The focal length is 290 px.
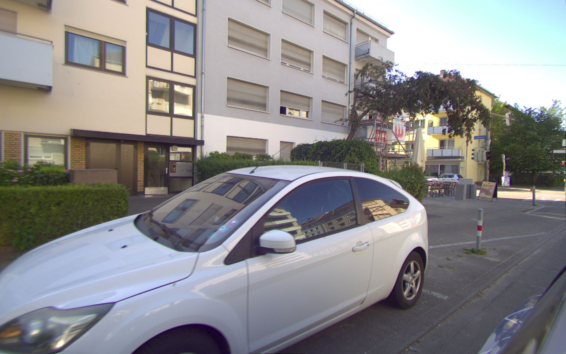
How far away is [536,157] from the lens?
34550 millimetres

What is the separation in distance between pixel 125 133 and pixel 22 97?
3.23m

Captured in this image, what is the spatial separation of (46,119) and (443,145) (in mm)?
43410

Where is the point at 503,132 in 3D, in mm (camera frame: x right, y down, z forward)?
(35642, -6378, 46588)

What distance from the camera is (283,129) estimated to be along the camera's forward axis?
55.1 ft

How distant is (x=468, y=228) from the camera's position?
24.9ft

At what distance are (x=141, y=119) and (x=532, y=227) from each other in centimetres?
1382

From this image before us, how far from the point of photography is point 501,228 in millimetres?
7773

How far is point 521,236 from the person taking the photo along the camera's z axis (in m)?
6.98

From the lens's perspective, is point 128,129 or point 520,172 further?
point 520,172

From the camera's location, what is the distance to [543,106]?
35212 mm

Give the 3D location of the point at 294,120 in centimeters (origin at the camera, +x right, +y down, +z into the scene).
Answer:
(90, -304, 1734)

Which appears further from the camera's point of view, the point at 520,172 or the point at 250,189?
the point at 520,172

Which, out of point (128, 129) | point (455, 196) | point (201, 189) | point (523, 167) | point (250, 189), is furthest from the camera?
point (523, 167)

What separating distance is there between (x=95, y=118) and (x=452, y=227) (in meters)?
12.5

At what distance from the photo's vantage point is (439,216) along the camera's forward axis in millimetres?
8986

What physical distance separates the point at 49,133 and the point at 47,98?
1.16 m

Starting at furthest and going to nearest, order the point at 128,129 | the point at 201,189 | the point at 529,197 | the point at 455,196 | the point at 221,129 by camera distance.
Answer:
the point at 529,197
the point at 455,196
the point at 221,129
the point at 128,129
the point at 201,189

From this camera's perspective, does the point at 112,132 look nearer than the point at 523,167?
Yes

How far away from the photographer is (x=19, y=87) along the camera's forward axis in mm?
9673

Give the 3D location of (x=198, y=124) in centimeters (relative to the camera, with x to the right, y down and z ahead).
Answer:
(-373, -218, 1354)

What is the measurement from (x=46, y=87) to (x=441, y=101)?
1437 centimetres

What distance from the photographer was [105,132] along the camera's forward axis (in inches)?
412
